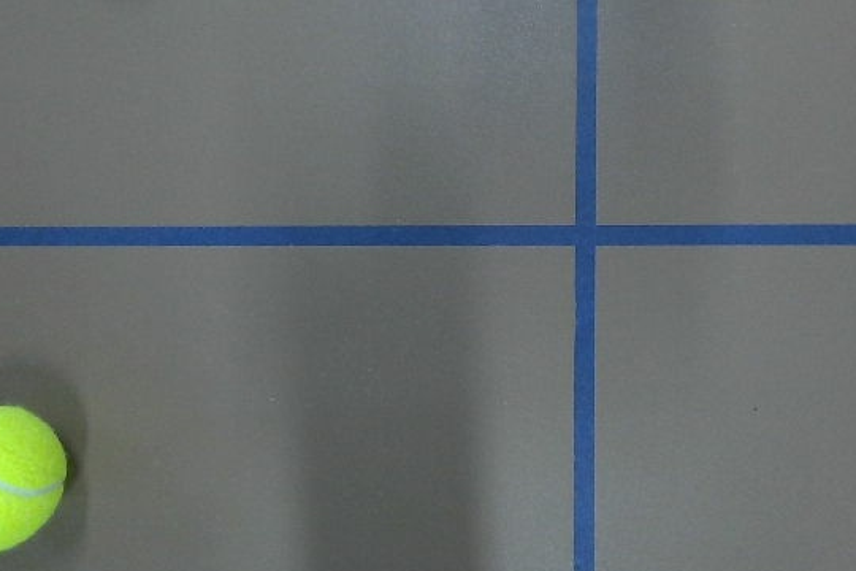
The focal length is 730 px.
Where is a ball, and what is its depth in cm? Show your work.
Position in the image: (18, 452)
Opposite edges: (20, 408), (20, 543)
Size in the image = 543 - 408 = 135 px
True size ≈ 6.1 cm
Depth = focal length × true size / size in the image = 730 × 6.1 / 135 = 33.0 cm
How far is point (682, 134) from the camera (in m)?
0.361
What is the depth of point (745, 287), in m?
0.357
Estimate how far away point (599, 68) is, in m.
0.365
